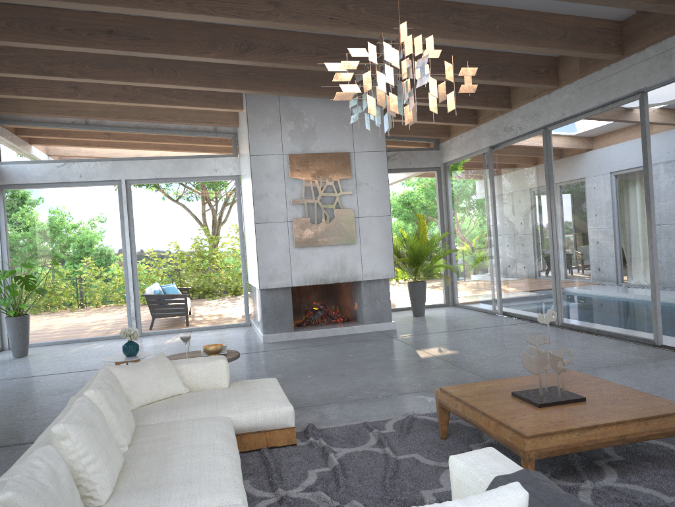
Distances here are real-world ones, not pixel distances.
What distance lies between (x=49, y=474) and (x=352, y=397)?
329 centimetres

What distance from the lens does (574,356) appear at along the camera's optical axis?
6.07 meters

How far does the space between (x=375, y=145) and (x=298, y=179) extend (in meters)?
1.28

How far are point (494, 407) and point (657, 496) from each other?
869mm

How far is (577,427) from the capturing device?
2882mm

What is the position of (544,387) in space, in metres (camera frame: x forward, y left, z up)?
(3.49, -1.24, -0.80)

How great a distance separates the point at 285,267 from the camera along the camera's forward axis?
8.43 m

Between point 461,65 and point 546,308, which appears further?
point 546,308

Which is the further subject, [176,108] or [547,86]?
[176,108]

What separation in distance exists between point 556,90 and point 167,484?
6803mm

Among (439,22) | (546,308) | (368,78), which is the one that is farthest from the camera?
(546,308)

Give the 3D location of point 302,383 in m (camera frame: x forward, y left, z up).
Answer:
(5.73, 0.34, -1.27)

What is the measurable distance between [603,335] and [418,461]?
4.54 meters

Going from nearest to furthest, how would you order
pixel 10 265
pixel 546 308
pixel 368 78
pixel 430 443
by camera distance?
pixel 368 78
pixel 430 443
pixel 546 308
pixel 10 265

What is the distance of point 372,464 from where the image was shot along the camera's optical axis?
3486 millimetres

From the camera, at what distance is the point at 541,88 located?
7.81m

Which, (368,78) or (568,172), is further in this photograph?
(568,172)

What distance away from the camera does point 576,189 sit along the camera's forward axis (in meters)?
7.50

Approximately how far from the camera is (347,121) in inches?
340

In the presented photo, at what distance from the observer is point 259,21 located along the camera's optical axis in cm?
542

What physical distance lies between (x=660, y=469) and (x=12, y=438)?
452cm

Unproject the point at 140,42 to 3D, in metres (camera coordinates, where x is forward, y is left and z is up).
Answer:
(6.28, 2.12, 2.26)

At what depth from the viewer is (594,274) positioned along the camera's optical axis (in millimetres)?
7278
